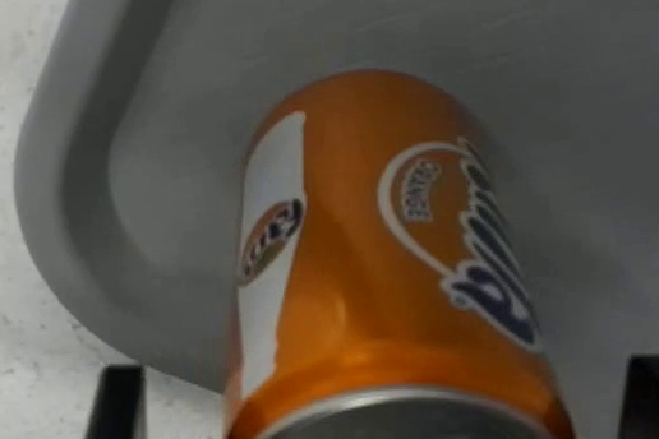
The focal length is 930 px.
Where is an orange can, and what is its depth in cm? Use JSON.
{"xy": [397, 424], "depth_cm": 13.6}
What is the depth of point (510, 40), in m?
0.205
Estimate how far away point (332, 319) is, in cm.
14.5
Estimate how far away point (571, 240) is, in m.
0.237
